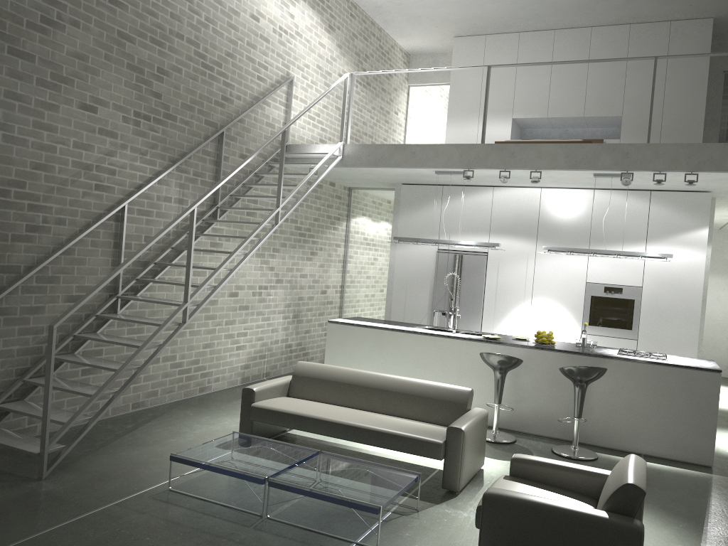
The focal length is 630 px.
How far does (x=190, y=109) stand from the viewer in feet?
22.9

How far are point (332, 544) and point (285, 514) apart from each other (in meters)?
0.52

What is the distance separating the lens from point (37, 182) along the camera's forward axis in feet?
17.5

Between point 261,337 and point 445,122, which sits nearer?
point 261,337

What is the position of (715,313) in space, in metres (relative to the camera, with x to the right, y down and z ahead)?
(7.20, 0.82, 12.90)

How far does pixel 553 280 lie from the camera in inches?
343

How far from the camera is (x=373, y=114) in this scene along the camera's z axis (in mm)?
11411

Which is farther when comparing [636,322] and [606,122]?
[606,122]

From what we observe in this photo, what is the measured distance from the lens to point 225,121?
7564mm

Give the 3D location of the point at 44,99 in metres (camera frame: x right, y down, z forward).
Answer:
(-2.71, -1.47, 5.34)

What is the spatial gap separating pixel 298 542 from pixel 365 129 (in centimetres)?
840

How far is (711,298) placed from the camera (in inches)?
509

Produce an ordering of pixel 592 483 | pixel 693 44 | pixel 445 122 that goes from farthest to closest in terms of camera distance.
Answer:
pixel 445 122 → pixel 693 44 → pixel 592 483

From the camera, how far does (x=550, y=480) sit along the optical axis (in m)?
4.14

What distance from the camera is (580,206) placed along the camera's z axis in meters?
8.60

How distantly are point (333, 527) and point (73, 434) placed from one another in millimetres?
2856

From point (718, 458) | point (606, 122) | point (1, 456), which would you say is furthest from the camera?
point (606, 122)

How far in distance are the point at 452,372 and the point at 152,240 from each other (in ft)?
12.3

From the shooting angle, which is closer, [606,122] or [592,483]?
[592,483]

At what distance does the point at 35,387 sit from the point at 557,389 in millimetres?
5142

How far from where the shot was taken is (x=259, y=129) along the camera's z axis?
8212 mm

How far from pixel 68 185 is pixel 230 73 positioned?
2.74 m

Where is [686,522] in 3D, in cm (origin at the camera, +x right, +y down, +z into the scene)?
(243, 188, 475)
